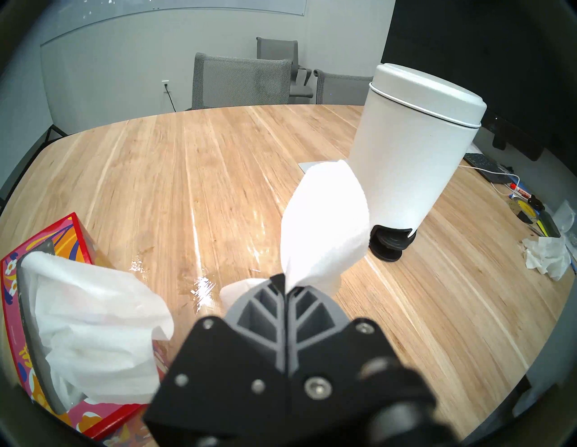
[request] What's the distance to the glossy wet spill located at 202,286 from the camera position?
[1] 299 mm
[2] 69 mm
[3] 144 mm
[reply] 1
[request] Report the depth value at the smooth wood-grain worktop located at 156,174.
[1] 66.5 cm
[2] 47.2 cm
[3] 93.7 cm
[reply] 2
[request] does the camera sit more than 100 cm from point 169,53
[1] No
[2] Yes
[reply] 2
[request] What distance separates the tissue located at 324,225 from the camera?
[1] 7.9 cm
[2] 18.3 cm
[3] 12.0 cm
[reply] 3
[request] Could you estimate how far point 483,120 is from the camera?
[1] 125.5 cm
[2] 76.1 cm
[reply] 2
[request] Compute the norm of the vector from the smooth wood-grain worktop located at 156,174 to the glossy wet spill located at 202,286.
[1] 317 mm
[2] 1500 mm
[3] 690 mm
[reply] 1
